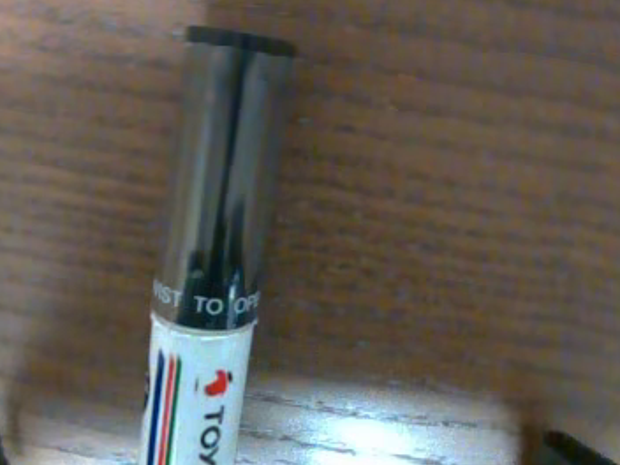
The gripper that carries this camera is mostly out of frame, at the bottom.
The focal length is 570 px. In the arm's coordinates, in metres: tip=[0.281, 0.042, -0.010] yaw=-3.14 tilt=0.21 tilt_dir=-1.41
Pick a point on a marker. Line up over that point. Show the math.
Marker: pixel (240, 64)
Where the gripper would land: (256, 447)
Gap right in the picture ≈ -0.002 m
Gap up in the picture ≈ 0.062 m
Picture right, in the arm's axes = (cos(yaw), sin(yaw)) = (cos(-3.14), sin(-3.14)) = (-1.000, -0.002)
Picture up, in the arm's axes = (-sin(yaw), cos(yaw)) = (0.002, -1.000)
Move = gap right × picture right + gap up × picture up = -0.002 × (-1.000, -0.002) + 0.062 × (0.002, -1.000) = (0.002, -0.062) m
Target = tip + move = (0.281, 0.042) + (0.002, -0.062) = (0.283, -0.020) m
Distance to move = √(0.002² + (-0.062)²) = 0.062 m
Lined up before moving (within 0.02 m)? 0.062 ≥ 0.02, so no
